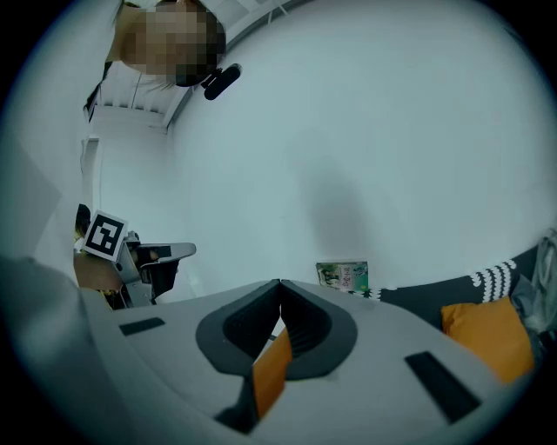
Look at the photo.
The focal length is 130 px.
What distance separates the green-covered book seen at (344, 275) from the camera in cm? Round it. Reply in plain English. Estimated at 49 centimetres.
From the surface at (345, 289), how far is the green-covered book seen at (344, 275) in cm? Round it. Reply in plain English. About 8 centimetres.
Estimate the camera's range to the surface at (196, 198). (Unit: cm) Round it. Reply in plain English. Estimated at 111 centimetres.
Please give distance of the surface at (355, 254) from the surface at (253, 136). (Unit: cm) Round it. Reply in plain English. The distance is about 80 centimetres.
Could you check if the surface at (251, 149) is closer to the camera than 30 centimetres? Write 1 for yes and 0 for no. 0
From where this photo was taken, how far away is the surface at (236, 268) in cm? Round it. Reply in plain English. Estimated at 91 centimetres.
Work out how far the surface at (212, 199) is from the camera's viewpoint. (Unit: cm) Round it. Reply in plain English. About 96 centimetres from the camera.
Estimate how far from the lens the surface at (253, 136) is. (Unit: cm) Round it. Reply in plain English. Its depth is about 68 centimetres.
